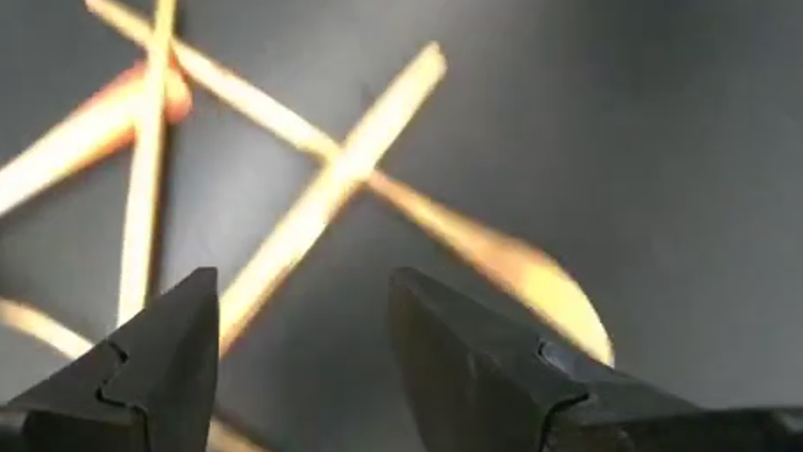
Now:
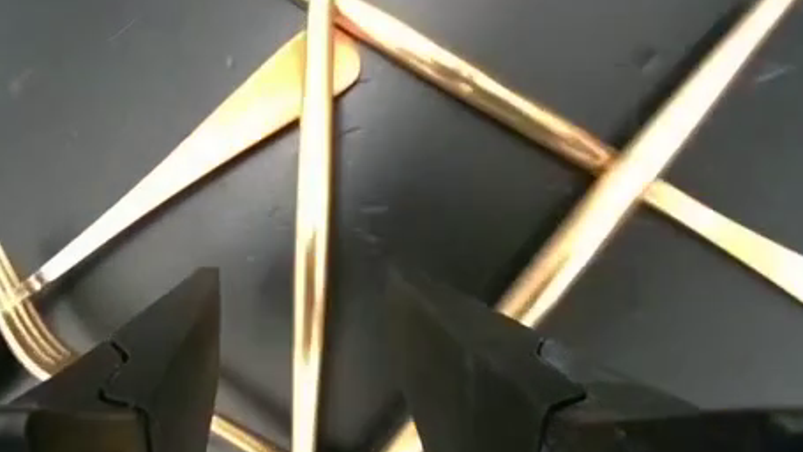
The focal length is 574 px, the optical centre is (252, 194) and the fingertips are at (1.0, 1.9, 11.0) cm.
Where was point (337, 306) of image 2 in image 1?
[159, 265]
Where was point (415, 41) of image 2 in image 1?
[220, 75]
